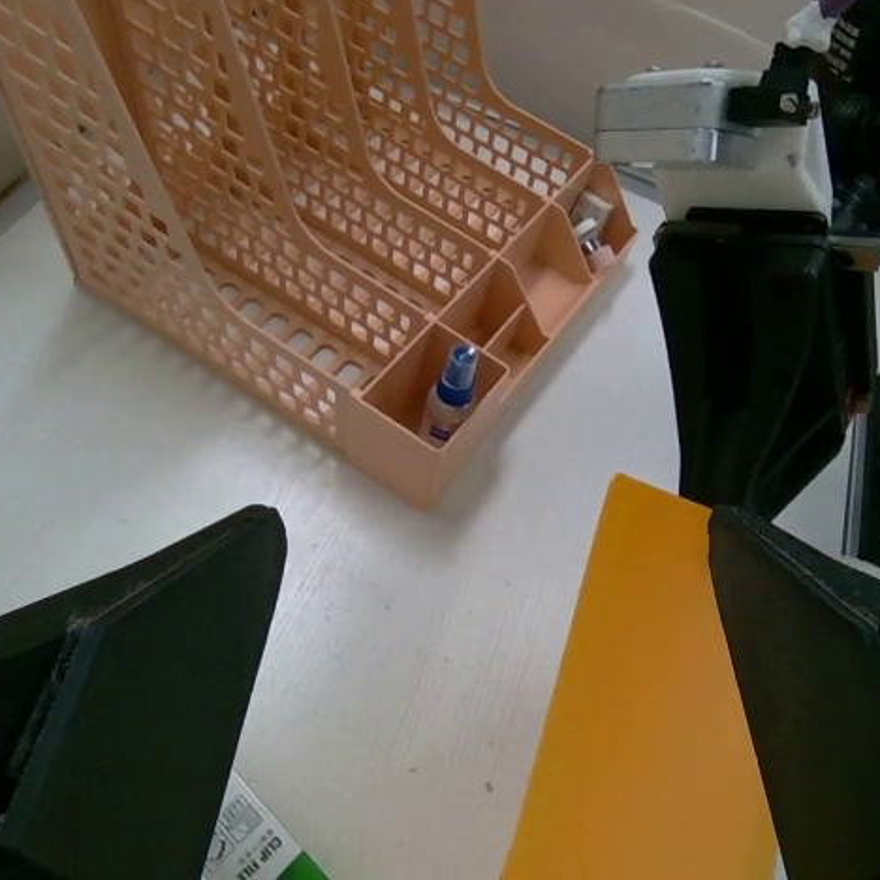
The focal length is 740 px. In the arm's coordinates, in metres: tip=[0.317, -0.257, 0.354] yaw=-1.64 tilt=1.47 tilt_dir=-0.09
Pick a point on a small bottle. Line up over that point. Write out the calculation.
Small bottle: pixel (452, 392)
Spot straight below the gripper: (400, 779)
Error right in the image ~ 0.007 m
Error up in the image ~ 0.200 m
Image right, in the arm's axes = (cos(yaw), sin(yaw)) = (cos(-1.64), sin(-1.64)) = (-0.069, -0.998)
Image up, in the arm's axes = (-sin(yaw), cos(yaw)) = (0.998, -0.069)
Move = error right * image right + error up * image up = 0.007 * (-0.069, -0.998) + 0.200 * (0.998, -0.069) = (0.199, -0.021) m
New position = tip + move = (0.317, -0.257) + (0.199, -0.021) = (0.516, -0.278) m
Length of the move = sqrt(0.199**2 + (-0.021)**2) = 0.200 m
Lined up before moving (within 0.02 m)? 0.200 >= 0.02, so no
